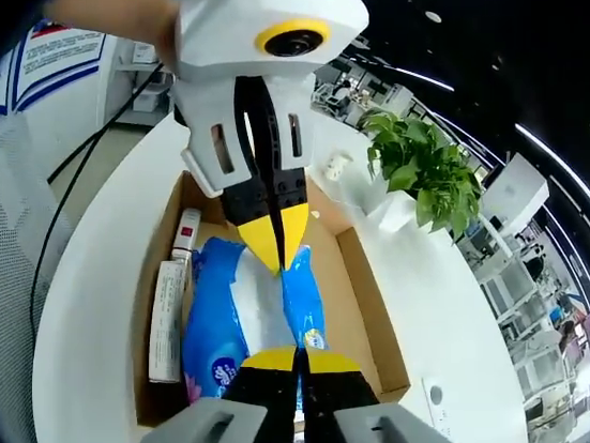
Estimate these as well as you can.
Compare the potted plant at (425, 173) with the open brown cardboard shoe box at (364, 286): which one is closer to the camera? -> open brown cardboard shoe box
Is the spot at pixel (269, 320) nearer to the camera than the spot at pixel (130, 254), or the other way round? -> spot at pixel (269, 320)
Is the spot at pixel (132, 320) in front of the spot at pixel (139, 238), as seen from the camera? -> yep
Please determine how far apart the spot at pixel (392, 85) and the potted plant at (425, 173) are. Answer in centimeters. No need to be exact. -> 660
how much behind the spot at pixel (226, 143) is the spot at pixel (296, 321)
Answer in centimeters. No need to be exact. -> 2
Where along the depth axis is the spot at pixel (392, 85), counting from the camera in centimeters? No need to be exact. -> 519
